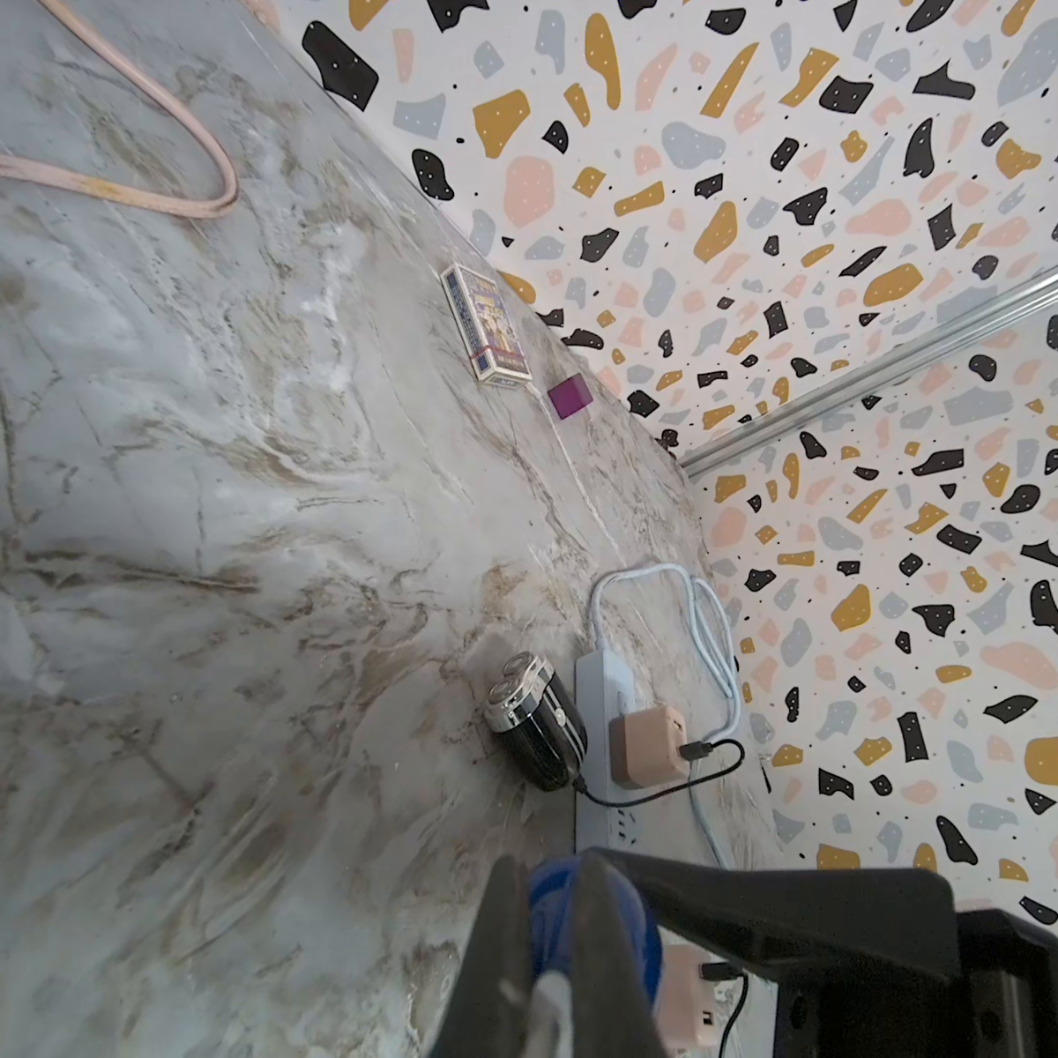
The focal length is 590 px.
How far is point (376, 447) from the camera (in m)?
0.341
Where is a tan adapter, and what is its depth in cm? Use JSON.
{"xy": [645, 736], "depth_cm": 38.0}
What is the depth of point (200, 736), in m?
0.212
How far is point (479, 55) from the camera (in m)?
0.459
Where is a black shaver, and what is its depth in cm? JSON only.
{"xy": [534, 718], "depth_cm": 32.9}
